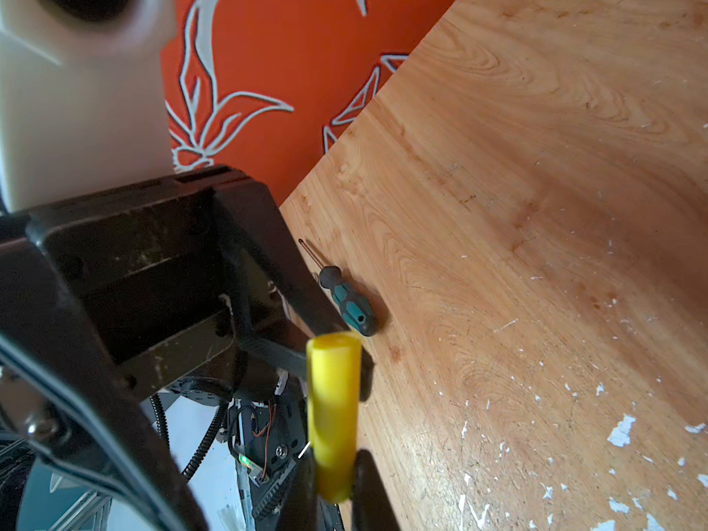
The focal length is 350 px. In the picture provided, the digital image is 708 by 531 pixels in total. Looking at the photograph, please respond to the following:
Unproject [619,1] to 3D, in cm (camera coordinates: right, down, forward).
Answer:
(24.2, -22.5, 33.4)

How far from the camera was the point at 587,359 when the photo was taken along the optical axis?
0.247 meters

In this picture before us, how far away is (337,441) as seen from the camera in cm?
8.0

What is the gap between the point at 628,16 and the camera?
324mm

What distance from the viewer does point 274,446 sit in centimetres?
38.5

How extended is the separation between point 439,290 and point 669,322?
0.162m

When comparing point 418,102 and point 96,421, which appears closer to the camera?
point 96,421

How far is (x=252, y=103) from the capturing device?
1.747ft

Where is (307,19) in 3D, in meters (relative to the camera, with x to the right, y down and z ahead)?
(-0.067, -0.325, 0.492)

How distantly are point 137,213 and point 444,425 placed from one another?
0.272m

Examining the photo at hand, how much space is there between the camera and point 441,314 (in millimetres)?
331

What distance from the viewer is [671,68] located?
11.22 inches

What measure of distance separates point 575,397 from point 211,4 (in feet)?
1.832

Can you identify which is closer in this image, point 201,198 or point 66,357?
point 66,357

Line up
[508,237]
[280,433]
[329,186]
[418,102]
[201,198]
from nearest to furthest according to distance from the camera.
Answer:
[201,198] → [508,237] → [280,433] → [418,102] → [329,186]

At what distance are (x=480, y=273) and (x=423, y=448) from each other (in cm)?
15.1

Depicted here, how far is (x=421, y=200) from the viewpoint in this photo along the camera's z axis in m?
0.400

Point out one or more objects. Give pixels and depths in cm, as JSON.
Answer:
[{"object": "yellow cap", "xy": [332, 410], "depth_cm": 7.7}]
